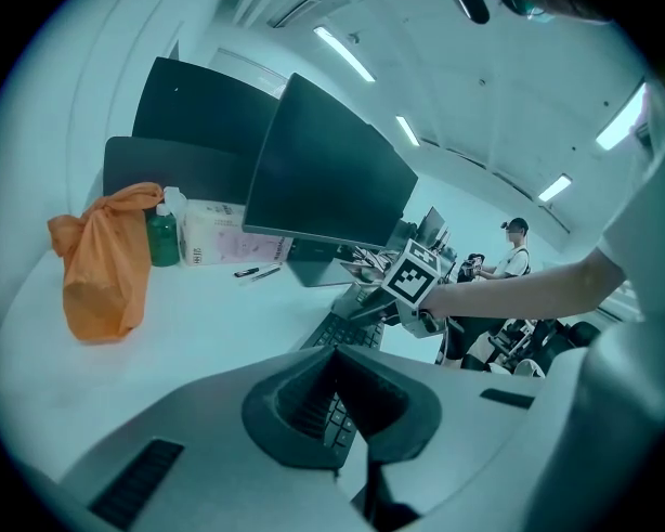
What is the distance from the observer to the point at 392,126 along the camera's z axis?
321.7cm

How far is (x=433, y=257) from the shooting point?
250mm

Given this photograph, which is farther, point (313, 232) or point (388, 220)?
point (388, 220)

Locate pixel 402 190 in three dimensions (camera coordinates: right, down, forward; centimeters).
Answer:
(25.0, -27.3, 53.3)

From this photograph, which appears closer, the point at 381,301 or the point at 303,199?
the point at 381,301

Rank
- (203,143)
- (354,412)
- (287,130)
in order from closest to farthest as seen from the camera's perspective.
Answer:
(354,412) → (287,130) → (203,143)

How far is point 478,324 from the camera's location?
0.914 metres

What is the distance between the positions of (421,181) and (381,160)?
4713 mm

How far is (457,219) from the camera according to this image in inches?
138.43

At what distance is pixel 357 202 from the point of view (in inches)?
17.57

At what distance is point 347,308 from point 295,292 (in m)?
0.144

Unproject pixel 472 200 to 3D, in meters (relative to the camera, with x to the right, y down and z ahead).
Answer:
(3.533, -1.662, 3.242)

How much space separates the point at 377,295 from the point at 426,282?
119 mm

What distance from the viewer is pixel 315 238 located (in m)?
0.430

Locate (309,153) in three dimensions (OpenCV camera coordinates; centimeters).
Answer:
(-4.7, -23.0, 29.5)

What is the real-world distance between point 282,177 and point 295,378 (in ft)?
1.096

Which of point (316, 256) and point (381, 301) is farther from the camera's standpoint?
point (316, 256)

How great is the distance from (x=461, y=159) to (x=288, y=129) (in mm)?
5280

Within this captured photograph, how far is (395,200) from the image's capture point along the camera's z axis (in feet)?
1.790

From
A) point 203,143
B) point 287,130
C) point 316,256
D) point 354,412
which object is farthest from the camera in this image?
point 316,256

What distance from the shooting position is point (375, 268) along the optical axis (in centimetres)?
76.9

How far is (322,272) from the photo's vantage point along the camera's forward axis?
20.89 inches

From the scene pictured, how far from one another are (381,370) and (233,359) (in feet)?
0.774
